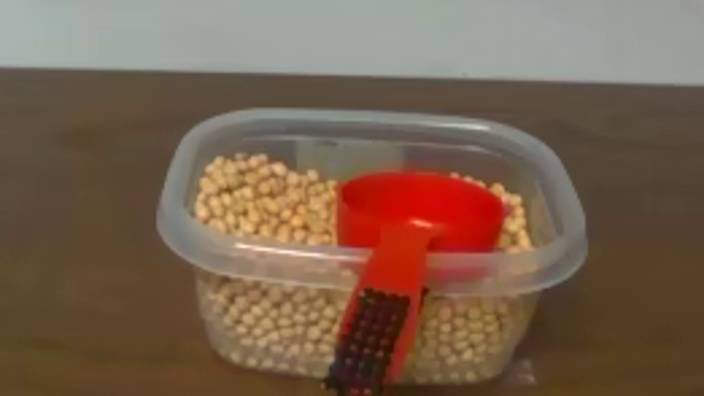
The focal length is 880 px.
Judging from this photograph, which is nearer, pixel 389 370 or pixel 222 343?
pixel 389 370

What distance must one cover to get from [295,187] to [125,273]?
95 millimetres

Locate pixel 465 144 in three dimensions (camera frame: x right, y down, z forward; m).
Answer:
(0.048, -0.024, 0.395)

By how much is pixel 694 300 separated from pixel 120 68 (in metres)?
0.394

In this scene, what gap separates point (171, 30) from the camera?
59.6 centimetres

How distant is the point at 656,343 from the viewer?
39.2 cm

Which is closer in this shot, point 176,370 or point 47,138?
point 176,370

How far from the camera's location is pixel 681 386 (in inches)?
14.52

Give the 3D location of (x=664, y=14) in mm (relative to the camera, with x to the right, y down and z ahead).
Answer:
(206, -122, 617)

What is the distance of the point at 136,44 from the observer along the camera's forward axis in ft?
1.964

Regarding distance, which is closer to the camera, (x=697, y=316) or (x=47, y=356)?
(x=47, y=356)

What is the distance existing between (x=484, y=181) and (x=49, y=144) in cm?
26.6

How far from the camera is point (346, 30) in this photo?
0.606 metres

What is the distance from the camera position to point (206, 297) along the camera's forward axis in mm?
330

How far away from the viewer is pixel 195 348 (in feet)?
1.192

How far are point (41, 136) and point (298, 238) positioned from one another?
0.247 m

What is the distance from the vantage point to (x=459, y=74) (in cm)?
63.0
